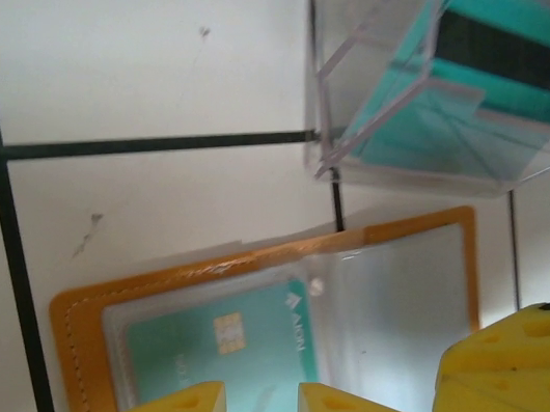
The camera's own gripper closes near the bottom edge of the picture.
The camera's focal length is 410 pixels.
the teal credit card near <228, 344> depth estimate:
12cm
